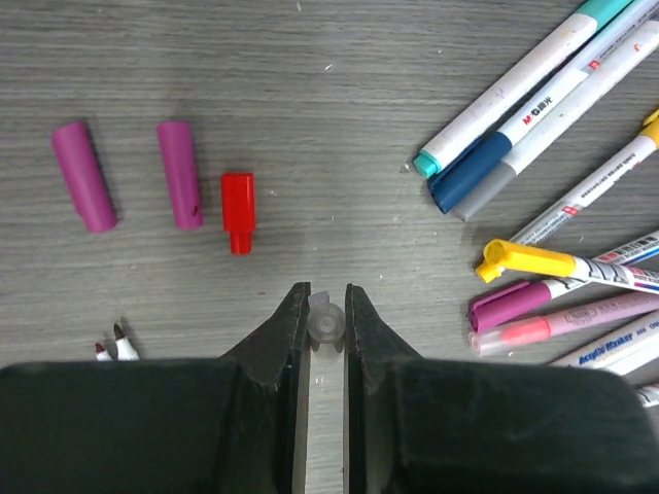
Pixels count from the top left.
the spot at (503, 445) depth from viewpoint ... 3 centimetres
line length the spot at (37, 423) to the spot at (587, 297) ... 24 centimetres
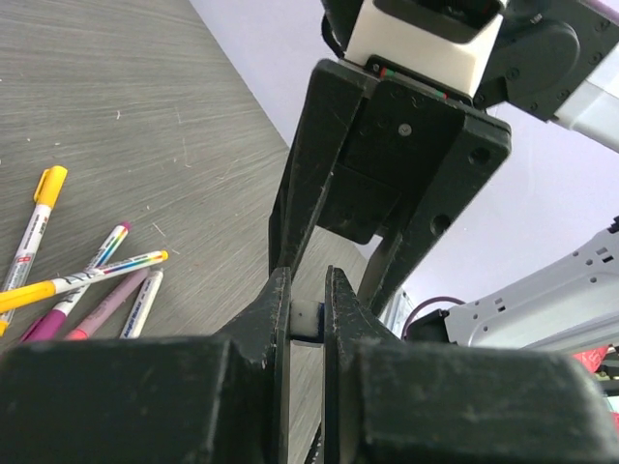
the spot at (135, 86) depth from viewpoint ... 44 centimetres
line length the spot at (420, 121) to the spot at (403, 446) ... 15 centimetres
